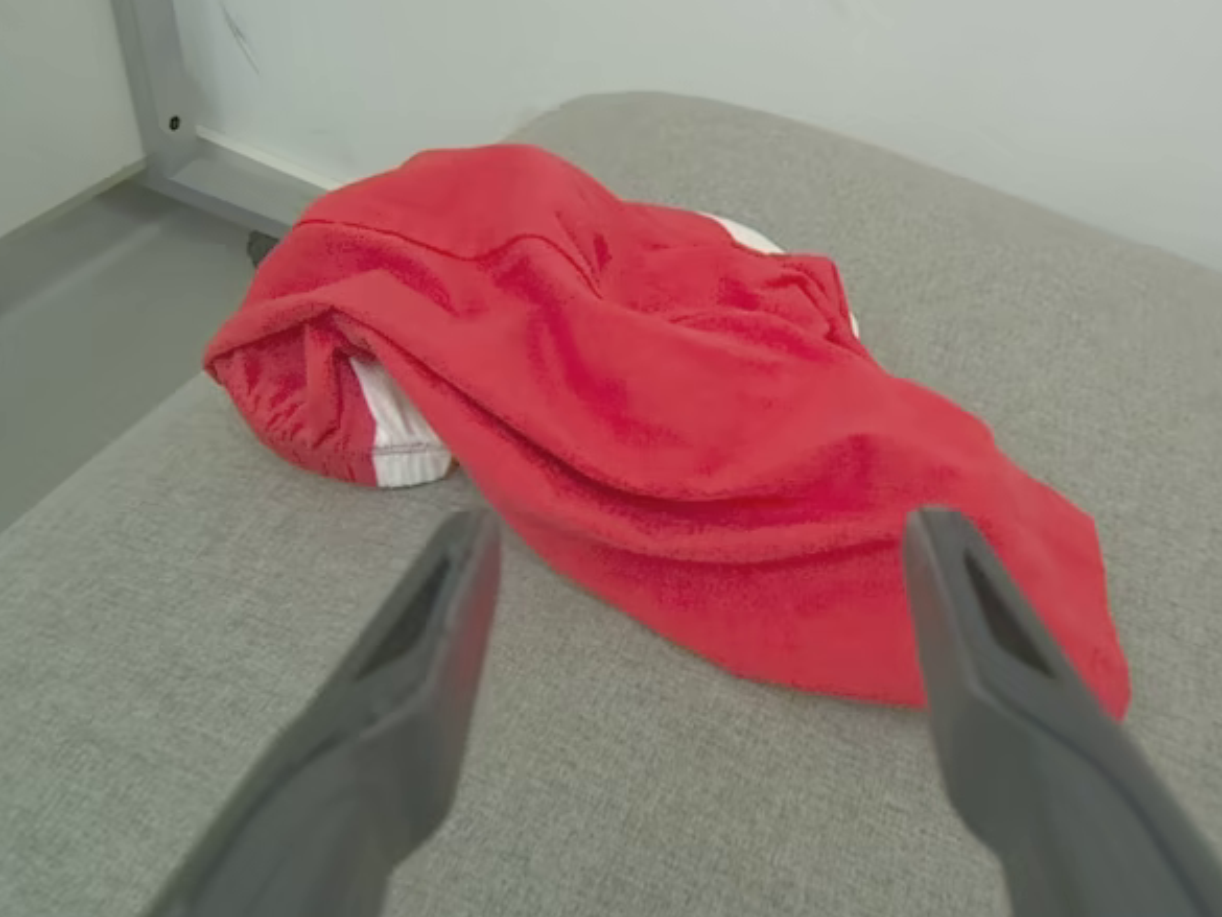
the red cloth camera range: 26.6 cm
